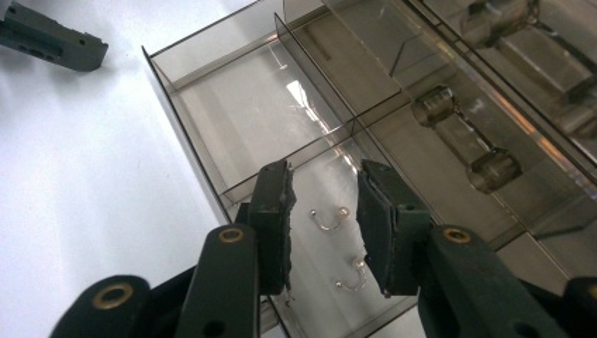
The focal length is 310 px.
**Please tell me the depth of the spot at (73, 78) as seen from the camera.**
17.2 centimeters.

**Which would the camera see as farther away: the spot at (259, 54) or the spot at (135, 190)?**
The spot at (259, 54).

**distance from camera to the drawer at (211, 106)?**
16.0 centimeters.

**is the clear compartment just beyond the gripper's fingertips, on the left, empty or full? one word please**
empty

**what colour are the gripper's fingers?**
they're black.

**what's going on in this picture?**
a robot gripper is reaching over a clear plastic organizer with a couple of small curved metal pieces, maybe earrings, in one of its compartments.

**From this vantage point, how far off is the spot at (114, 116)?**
16.2 centimeters.

